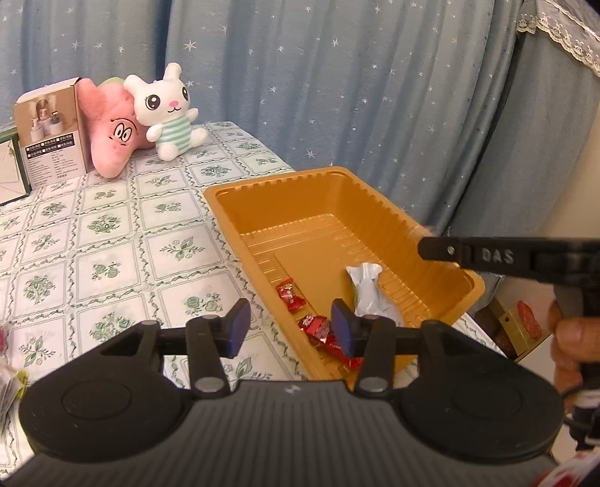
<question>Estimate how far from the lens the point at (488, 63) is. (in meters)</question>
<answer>0.715</answer>
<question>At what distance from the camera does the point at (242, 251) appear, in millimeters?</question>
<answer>248</answer>
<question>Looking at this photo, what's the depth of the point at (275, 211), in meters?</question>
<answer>0.373</answer>
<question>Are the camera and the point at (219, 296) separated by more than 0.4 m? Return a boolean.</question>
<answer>False</answer>
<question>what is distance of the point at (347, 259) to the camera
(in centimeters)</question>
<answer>35.2</answer>
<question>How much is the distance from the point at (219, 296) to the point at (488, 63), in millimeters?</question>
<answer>1181</answer>
